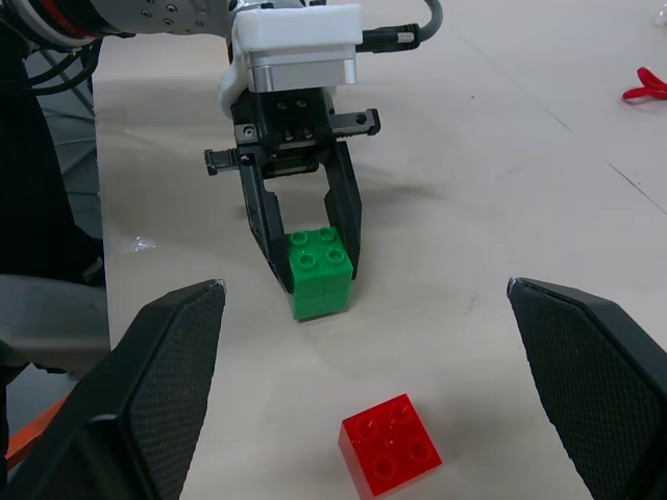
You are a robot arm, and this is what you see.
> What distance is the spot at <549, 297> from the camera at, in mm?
It's 83 millimetres away.
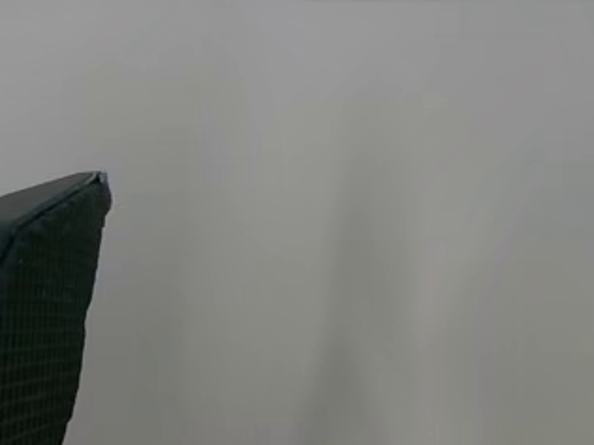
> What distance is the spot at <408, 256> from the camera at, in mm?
It's 201 millimetres away.
